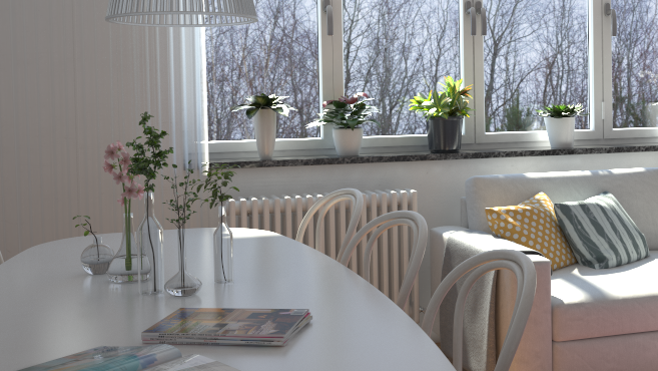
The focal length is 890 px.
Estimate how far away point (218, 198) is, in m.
2.126
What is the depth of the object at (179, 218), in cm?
201.8
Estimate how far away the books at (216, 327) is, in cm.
169.8
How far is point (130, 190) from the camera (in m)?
2.154
